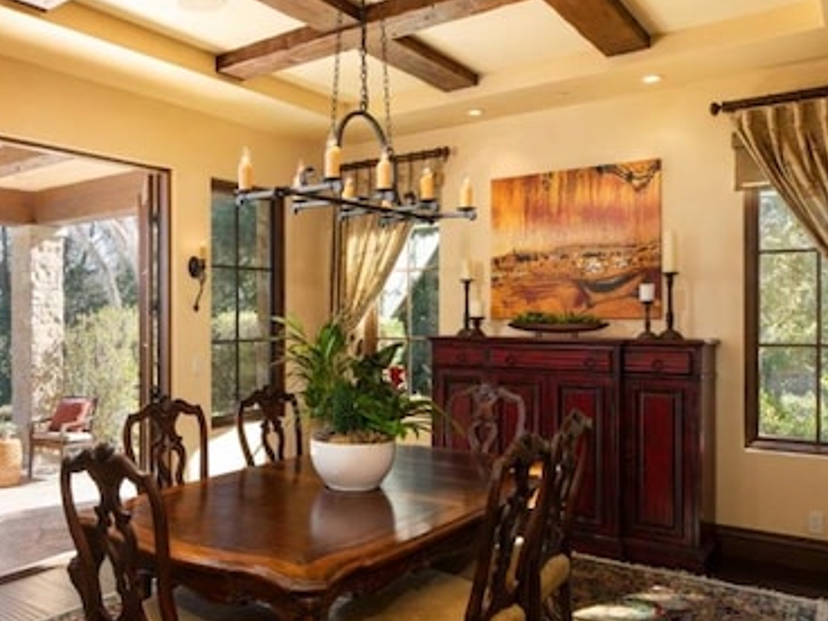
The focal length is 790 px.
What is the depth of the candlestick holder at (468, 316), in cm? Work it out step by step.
Endpoints: (469, 277), (468, 336)
Physical span ≈ 39.1 cm
Span in the image = sqrt((469 - 468)^2 + (336 - 277)^2) = 59 px
Distance = focal length * physical span / span in the image = 790 * 39.1 / 59 = 523.5 cm
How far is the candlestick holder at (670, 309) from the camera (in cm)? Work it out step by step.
Endpoints: (666, 271), (671, 339)
Physical span ≈ 39.4 cm
Span in the image = sqrt((671 - 666)^2 + (339 - 271)^2) = 68 px
Distance = focal length * physical span / span in the image = 790 * 39.4 / 68 = 457.7 cm
